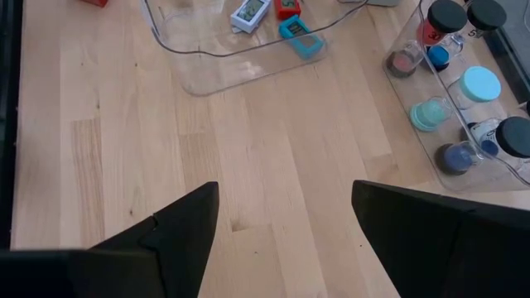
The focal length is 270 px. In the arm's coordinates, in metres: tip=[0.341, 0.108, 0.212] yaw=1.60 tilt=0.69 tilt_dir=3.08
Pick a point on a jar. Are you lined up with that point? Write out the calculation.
Jar: pixel (475, 88)
Going straight down, the gripper lands at: (257, 224)
Gap right in the picture ≈ 0.236 m
Gap up in the picture ≈ 0.143 m
Picture right, in the arm's axes = (cos(yaw), sin(yaw)) = (cos(1.60), sin(1.60)) = (-0.029, 1.000)
Picture up, in the arm's axes = (-sin(yaw), cos(yaw)) = (-1.000, -0.029)
Move = gap right × picture right + gap up × picture up = 0.236 × (-0.029, 1.000) + 0.143 × (-1.000, -0.029) = (-0.150, 0.232) m
New position = tip + move = (0.341, 0.108) + (-0.150, 0.232) = (0.191, 0.340) m
Distance to move = √((-0.150)² + 0.232²) = 0.276 m
Lined up (within 0.02 m)? 0.276 ≥ 0.02, so no
